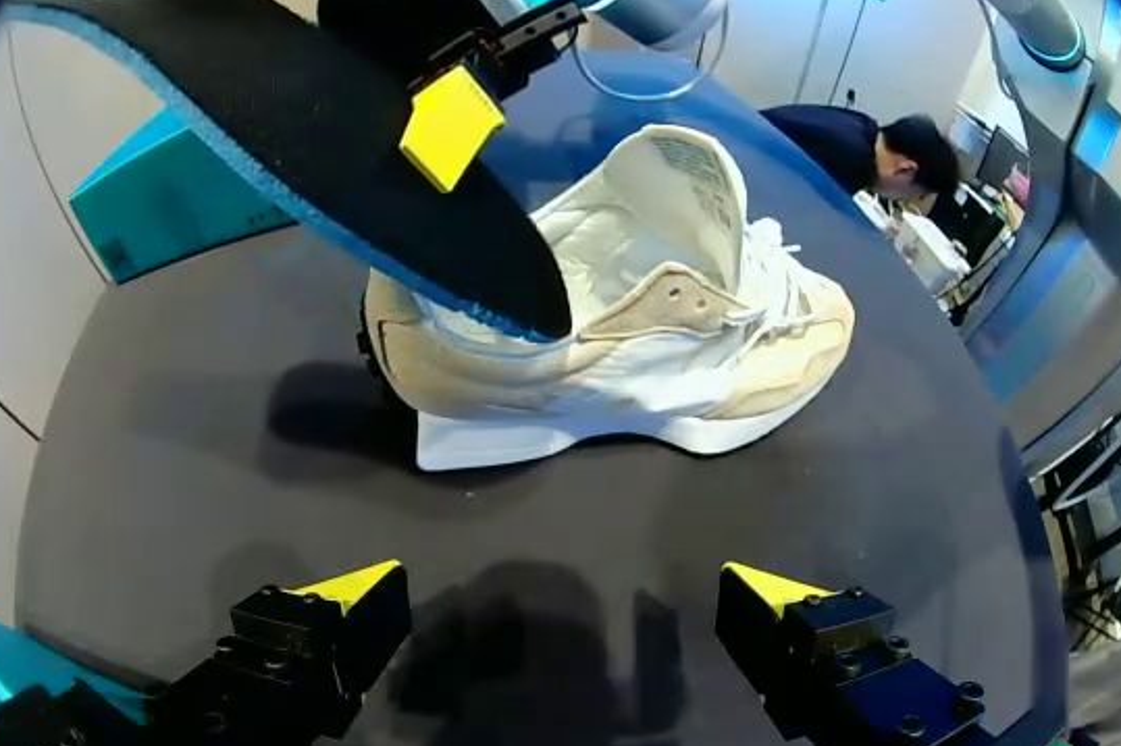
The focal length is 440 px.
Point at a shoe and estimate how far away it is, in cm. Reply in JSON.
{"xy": [631, 341], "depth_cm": 17.0}
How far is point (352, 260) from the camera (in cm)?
31.3
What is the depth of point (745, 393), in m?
0.21
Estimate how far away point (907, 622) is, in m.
0.18
